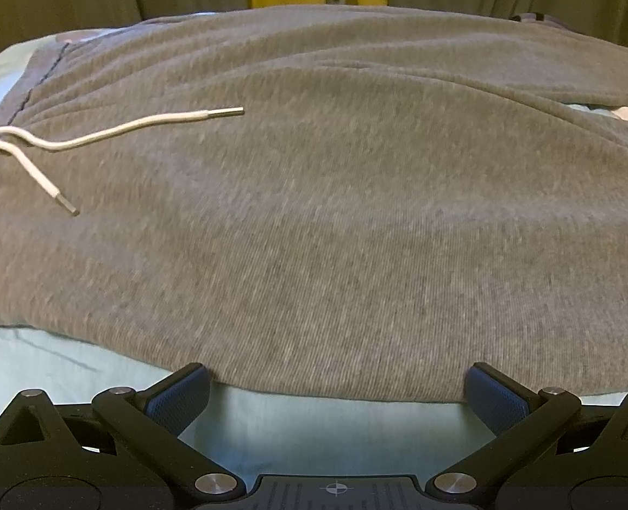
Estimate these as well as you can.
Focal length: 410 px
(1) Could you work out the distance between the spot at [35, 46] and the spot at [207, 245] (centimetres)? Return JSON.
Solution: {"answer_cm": 62.0}
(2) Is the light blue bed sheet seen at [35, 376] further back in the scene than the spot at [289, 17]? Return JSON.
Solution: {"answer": false}
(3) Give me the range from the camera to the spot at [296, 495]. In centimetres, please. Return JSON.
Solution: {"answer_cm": 5.8}
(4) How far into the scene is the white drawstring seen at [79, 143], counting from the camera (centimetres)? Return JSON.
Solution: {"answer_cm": 21.9}
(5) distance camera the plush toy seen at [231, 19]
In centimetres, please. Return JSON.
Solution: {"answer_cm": null}
